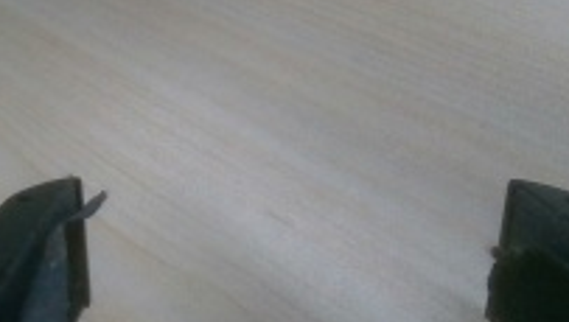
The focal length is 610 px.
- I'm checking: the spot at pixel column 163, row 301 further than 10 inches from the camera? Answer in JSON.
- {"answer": false}
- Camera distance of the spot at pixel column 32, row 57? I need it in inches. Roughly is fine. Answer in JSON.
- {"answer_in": 7}
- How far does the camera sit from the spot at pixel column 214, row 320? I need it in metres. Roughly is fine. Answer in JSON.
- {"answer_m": 0.13}
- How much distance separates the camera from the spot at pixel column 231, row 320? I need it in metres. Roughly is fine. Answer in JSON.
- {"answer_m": 0.13}
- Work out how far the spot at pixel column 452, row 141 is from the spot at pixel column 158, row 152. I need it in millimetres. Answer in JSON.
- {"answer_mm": 71}
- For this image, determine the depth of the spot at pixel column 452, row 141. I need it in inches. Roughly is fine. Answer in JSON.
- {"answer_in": 6}
